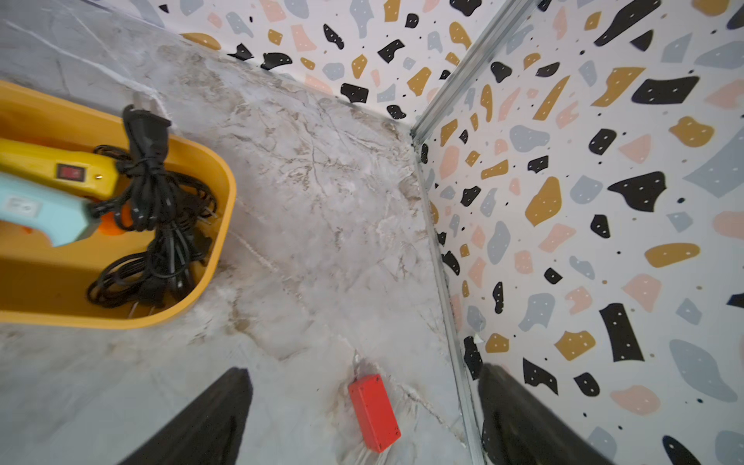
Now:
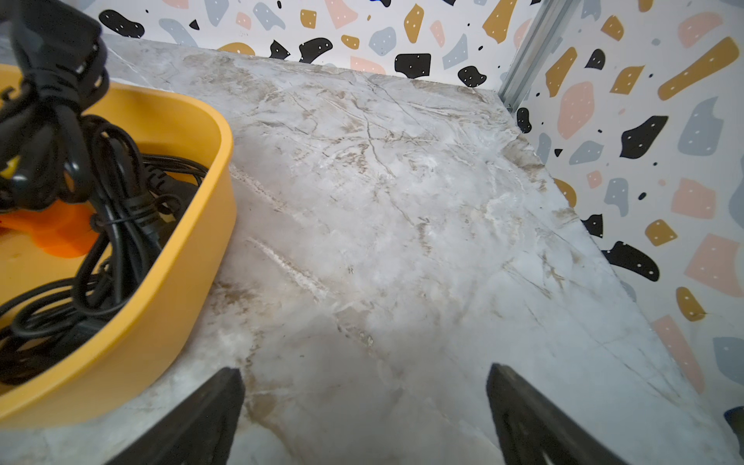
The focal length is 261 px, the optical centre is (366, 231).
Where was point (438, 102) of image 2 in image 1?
[366, 135]
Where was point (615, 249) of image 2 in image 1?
[447, 254]
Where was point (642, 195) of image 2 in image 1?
[463, 228]
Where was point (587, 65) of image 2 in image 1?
[460, 137]
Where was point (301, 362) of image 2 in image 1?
[263, 305]
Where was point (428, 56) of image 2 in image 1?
[366, 90]
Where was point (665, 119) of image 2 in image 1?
[480, 190]
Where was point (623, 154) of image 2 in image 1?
[461, 201]
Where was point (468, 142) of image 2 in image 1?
[379, 173]
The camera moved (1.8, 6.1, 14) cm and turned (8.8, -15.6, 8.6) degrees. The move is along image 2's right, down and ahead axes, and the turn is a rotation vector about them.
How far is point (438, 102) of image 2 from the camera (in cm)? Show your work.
Match in image 1: (366, 135)
Lens distortion: small, but non-square pixels can throw off triangulation
Depth ≈ 34.7 cm
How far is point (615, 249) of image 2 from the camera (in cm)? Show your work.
Match in image 1: (447, 254)
Lens distortion: small
With the camera's turn undone = (447, 254) rotated by (-8.8, 15.6, -8.6) degrees = (544, 281)
Parallax in x = 544 − 615 = -71 px
Pixels from centre = 544 − 366 = 178 px
Depth = (focal length × move right − pixels from centre × move ahead) / parallax = (261 × 1.8 − 178 × 14) / (-71) = (469.8 − 2492) / (-71) = -2022.2 / (-71) = 28.5 cm
